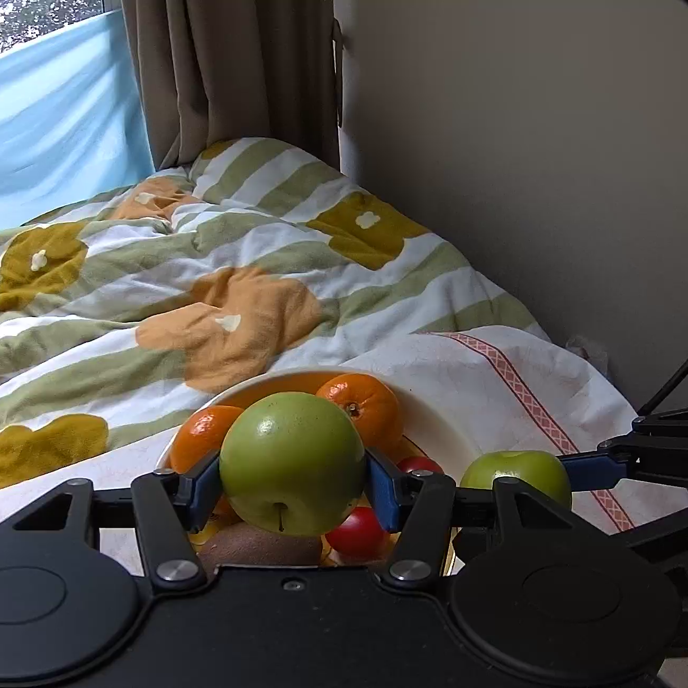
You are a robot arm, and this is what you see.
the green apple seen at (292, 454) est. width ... 4.9cm.
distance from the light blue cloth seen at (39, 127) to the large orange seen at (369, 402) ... 134.8cm.
